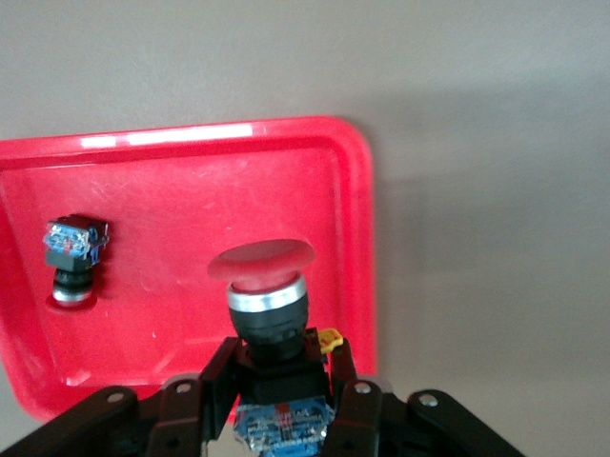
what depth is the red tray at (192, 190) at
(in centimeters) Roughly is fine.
about 31 centimeters
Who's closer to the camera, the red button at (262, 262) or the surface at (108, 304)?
the red button at (262, 262)
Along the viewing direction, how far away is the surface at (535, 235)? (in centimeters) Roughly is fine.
about 31 centimeters
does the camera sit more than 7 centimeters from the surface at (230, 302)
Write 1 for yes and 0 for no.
1
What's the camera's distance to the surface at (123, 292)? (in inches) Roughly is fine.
about 13 inches
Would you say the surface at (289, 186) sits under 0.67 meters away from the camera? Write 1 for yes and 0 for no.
1
